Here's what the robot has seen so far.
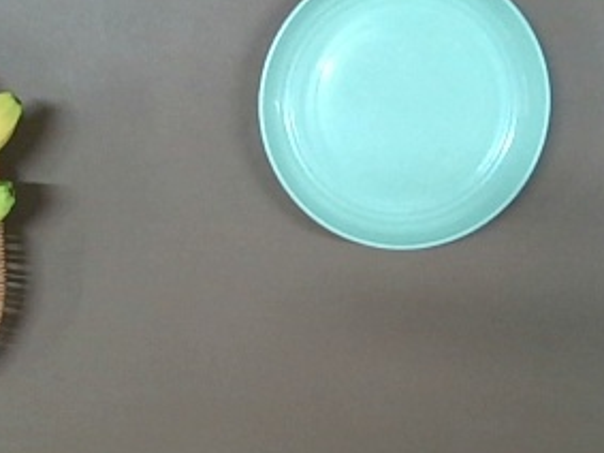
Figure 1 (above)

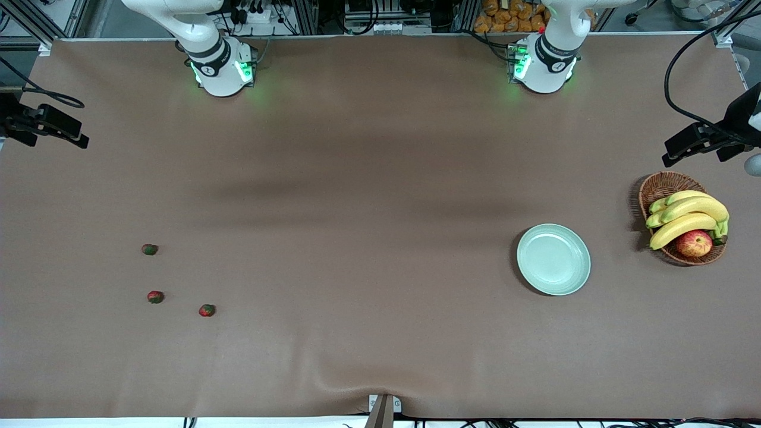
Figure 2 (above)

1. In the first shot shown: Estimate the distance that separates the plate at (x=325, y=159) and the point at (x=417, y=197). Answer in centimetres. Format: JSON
{"value_cm": 7.1}
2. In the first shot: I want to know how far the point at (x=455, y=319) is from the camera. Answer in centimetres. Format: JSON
{"value_cm": 61.5}
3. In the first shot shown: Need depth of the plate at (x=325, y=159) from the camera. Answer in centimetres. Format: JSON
{"value_cm": 58.9}
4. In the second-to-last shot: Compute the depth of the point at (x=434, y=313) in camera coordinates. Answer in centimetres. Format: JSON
{"value_cm": 61.5}
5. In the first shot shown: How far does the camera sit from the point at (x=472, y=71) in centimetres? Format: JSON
{"value_cm": 57.7}
